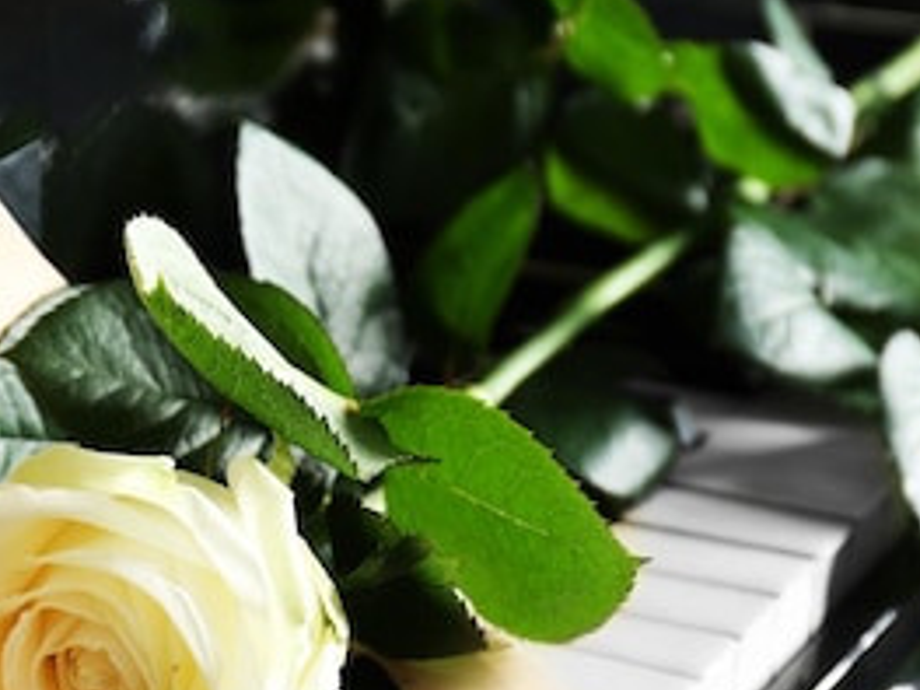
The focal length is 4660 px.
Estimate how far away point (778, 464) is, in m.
0.919
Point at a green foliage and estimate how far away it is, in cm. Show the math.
Position in the image: (501, 516)
Opposite edges: (386, 397), (603, 621)
Size in the image = sqrt((603 - 386)^2 + (621 - 397)^2) = 312 px
Real size: about 5.1 cm
Depth = focal length * real size / size in the image = 4660 * 5.1 / 312 = 76.2 cm
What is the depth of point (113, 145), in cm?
87.6
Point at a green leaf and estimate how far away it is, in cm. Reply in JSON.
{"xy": [92, 390], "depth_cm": 76.5}
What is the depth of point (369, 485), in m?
0.766
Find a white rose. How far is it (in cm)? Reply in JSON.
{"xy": [110, 646], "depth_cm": 68.3}
